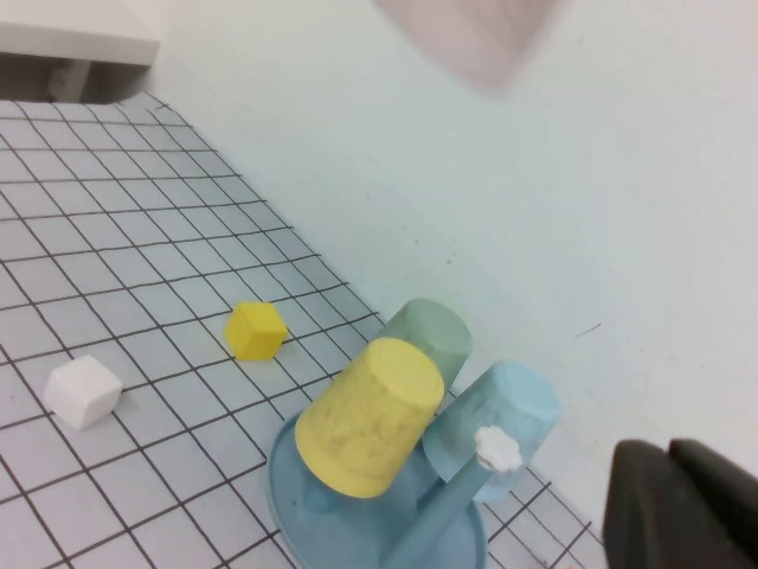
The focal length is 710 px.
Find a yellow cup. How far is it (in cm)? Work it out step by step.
Position in the image: (357, 435)
Edge pixels: (320, 478), (429, 358)
Apparent size = sqrt((429 - 320)^2 + (478 - 358)^2) = 162 px
Real size: about 9.1 cm
Depth = focal length * real size / apparent size = 710 * 9.1 / 162 = 39.9 cm
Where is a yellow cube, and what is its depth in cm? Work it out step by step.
Position in the image: (256, 328)
Edge pixels: (224, 331), (287, 331)
Apparent size = 287 - 224 = 63 px
Real size: about 4.9 cm
Depth = focal length * real size / apparent size = 710 * 4.9 / 63 = 55.2 cm
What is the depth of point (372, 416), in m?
0.385
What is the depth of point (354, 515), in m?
0.454
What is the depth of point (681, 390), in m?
0.513
